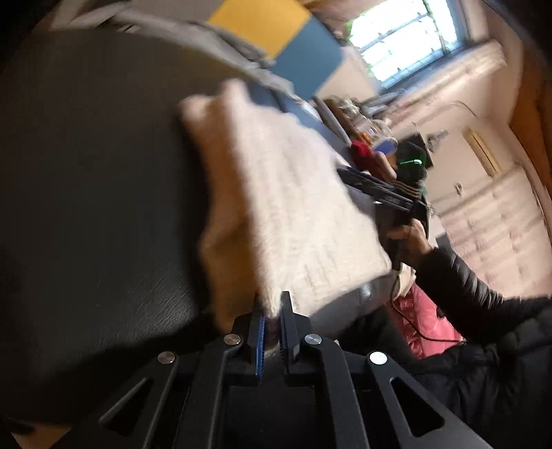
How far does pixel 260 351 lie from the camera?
0.230ft

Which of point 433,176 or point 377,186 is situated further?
point 433,176

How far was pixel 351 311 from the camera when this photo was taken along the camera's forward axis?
22.4 cm

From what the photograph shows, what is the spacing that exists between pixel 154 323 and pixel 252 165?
0.123m

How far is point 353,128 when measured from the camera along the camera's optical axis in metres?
1.331

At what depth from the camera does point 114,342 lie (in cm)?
7.5

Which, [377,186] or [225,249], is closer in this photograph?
[225,249]

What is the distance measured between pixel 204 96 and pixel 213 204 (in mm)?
182

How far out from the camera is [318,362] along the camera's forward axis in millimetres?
61

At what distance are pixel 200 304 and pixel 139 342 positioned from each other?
0.045 m

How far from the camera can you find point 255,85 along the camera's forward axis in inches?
15.45

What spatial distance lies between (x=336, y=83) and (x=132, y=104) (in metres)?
1.601

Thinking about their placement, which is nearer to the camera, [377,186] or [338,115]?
[377,186]

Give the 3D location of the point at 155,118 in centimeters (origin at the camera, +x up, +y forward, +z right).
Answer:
(11.4, 15.3, -10.8)

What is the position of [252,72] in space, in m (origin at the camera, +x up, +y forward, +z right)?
(0.665, 0.643, -0.075)

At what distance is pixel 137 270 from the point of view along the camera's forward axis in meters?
0.101

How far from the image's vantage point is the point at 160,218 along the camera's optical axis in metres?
0.125

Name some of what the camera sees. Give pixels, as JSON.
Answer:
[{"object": "window", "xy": [404, 38]}, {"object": "table", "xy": [86, 190]}, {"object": "sweater", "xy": [293, 193]}]
